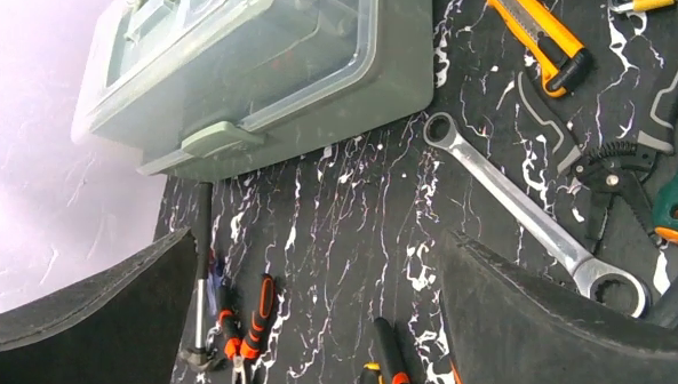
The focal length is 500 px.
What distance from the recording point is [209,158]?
0.590 metres

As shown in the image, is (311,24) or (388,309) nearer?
(311,24)

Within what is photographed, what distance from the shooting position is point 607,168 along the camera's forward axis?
0.341 metres

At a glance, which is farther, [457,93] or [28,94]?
[28,94]

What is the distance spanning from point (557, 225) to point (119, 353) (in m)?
0.330

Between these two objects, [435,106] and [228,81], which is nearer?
[228,81]

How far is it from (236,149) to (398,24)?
0.732ft

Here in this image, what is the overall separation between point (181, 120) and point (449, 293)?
43.8cm

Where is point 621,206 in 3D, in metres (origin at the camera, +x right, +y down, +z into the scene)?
(0.189, 0.009, 0.336)

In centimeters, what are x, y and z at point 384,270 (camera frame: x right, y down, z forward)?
(4.2, 7.3, 46.9)

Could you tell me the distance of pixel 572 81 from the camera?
1.218ft

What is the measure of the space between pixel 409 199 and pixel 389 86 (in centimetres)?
10.9

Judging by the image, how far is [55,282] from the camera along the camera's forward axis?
778 mm

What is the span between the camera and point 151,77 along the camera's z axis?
45.0 cm

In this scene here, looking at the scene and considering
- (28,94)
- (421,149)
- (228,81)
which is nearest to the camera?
(228,81)

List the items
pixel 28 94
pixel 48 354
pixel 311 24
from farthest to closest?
pixel 28 94 → pixel 311 24 → pixel 48 354

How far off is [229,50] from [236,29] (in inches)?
1.08

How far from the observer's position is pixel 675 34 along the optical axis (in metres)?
0.332

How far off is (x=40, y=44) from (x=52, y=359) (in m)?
0.855

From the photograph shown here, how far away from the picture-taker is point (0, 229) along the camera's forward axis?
727mm

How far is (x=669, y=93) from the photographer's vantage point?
1.054 feet

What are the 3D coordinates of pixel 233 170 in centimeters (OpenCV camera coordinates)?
(-14.0, -2.8, 65.3)

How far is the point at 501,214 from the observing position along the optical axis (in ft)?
1.304
